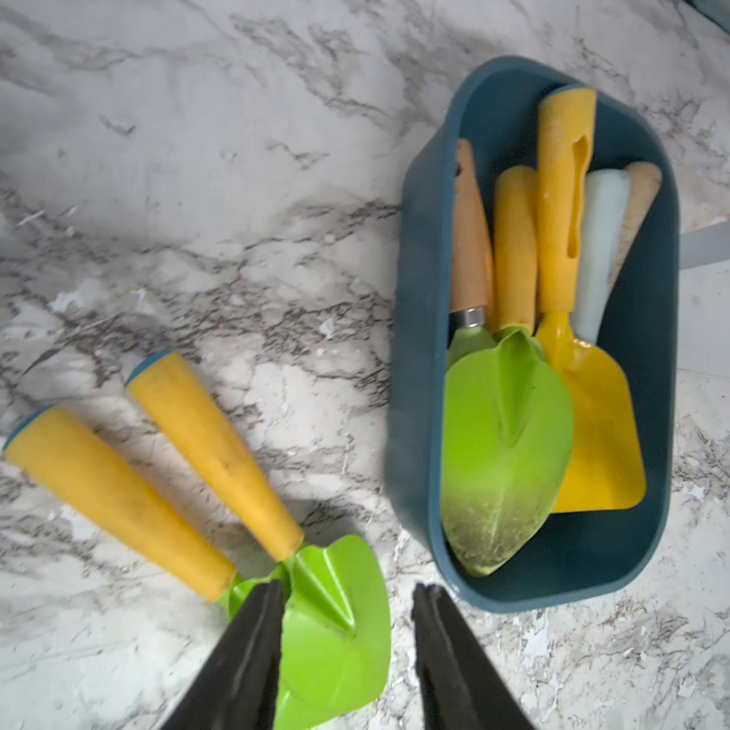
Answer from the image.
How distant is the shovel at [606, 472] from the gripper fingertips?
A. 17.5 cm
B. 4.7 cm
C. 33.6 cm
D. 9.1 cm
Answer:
A. 17.5 cm
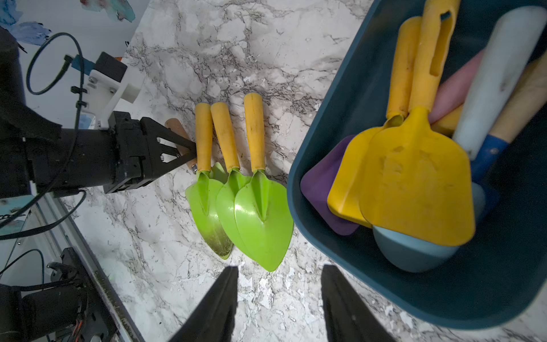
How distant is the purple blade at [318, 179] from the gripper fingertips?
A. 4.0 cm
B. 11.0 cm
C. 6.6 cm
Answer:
B. 11.0 cm
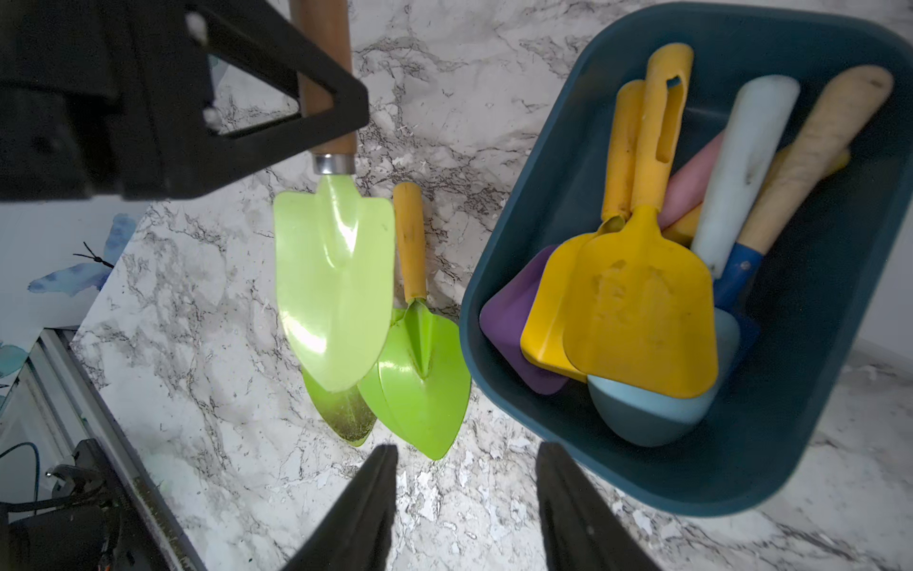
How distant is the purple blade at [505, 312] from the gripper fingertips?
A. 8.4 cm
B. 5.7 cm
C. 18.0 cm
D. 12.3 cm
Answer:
D. 12.3 cm
